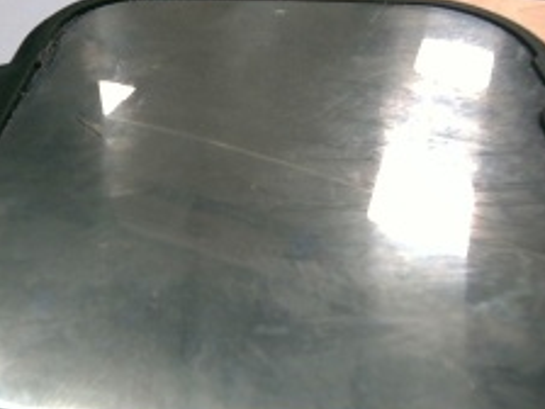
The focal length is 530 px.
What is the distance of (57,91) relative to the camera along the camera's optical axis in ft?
0.30

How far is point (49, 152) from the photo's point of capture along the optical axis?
8.3 centimetres

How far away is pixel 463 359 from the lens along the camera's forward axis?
6.9cm

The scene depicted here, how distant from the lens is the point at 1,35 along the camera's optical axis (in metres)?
0.29

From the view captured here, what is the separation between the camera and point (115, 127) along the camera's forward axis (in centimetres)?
8.8

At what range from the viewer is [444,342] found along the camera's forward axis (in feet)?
0.23

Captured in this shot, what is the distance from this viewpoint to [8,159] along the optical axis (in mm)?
82

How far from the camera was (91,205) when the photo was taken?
0.08m

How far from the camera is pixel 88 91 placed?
93mm

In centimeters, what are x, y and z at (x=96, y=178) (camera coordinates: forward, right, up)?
(8.1, -2.8, 0.4)
